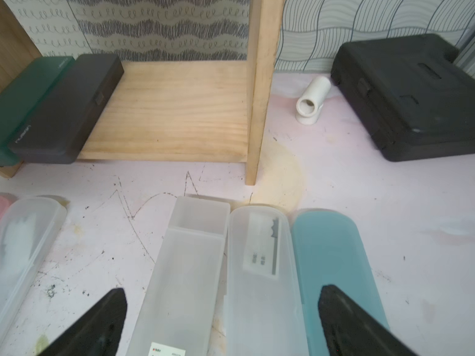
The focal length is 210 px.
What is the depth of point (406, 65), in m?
0.34
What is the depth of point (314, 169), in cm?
31.4
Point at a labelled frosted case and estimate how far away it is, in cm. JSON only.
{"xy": [265, 328], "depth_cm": 19.6}
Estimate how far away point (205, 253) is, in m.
0.23
